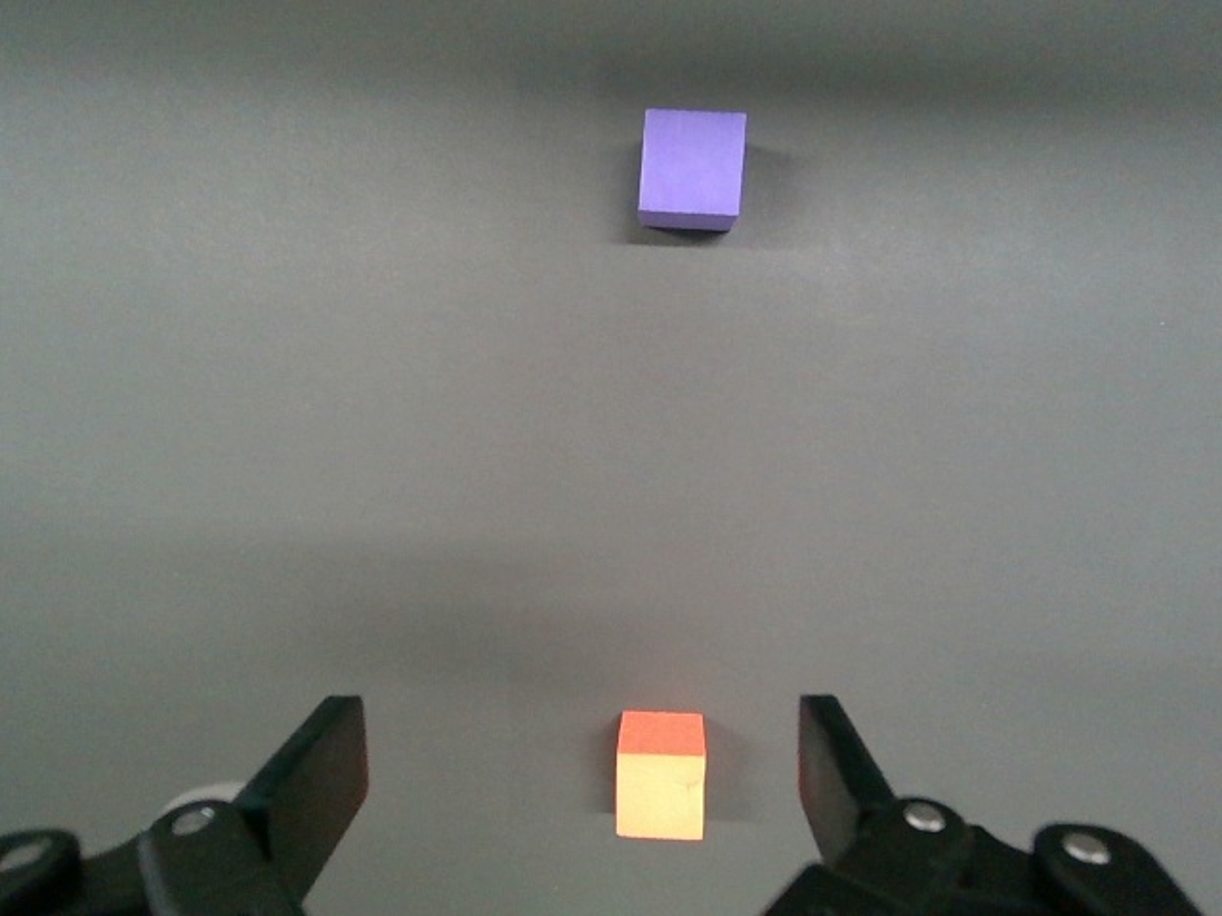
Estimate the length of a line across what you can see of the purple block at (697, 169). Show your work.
Real span: about 6.1 cm
Endpoints: (643, 166), (742, 173)
Apparent span = sqrt((742 - 643)^2 + (173 - 166)^2) = 99 px
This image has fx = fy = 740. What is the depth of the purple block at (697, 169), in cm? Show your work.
Depth = focal length * real span / apparent span = 740 * 6.1 / 99 = 45.6 cm
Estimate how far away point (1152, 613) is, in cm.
51.9
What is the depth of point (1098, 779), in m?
0.539
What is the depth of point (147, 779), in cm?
59.7
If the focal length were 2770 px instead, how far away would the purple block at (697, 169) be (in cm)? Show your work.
Depth = focal length * real span / apparent span = 2770 * 6.1 / 99 = 170.7 cm
